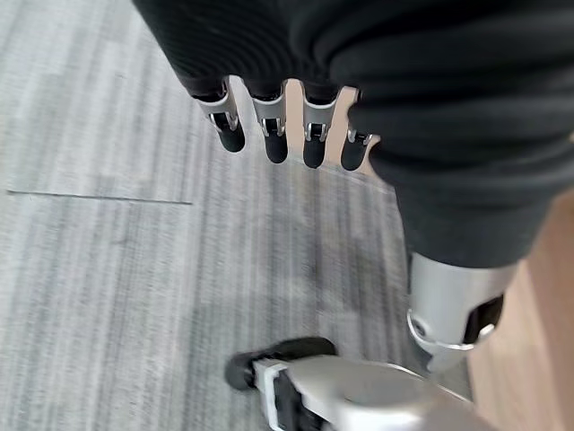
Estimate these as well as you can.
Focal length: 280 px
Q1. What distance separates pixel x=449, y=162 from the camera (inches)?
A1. roughly 1.8 inches

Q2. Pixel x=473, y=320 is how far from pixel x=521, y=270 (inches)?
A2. roughly 16.3 inches

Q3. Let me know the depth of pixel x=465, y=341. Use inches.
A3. roughly 2.7 inches

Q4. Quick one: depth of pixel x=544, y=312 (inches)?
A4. roughly 14.1 inches

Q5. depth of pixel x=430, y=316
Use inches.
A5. roughly 2.6 inches

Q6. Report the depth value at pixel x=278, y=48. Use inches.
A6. roughly 2.6 inches

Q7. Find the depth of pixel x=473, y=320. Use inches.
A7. roughly 2.4 inches

